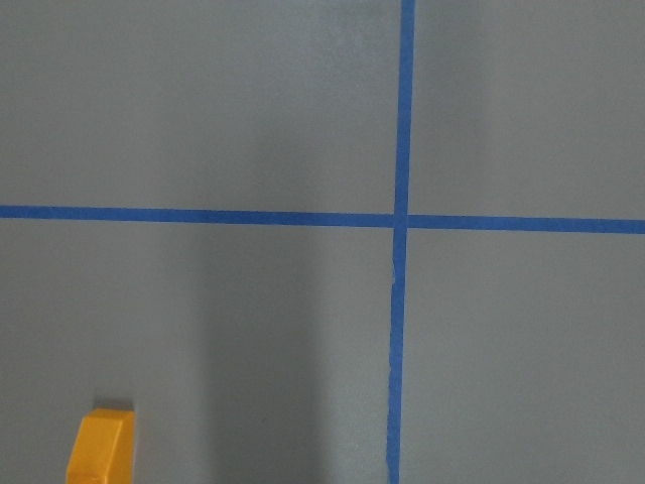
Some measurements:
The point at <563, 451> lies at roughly 340 mm from the camera.
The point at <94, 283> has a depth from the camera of 364 mm.
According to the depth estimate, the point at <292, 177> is 351 mm from the camera.
